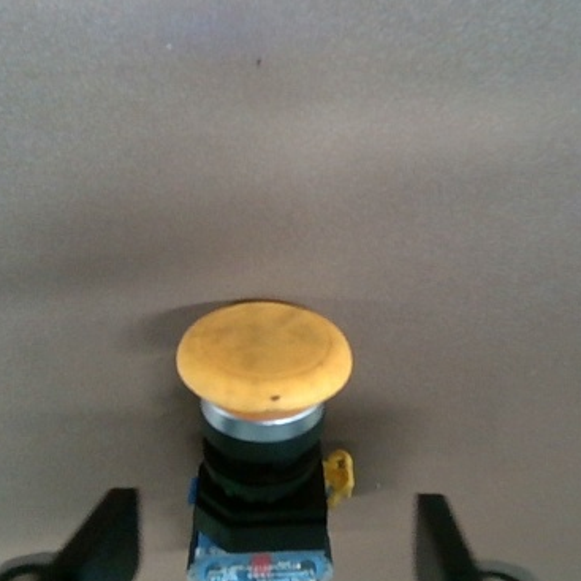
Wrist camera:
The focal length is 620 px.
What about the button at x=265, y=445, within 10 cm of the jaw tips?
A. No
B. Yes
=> B.
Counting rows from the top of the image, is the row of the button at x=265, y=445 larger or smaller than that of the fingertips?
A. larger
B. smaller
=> B.
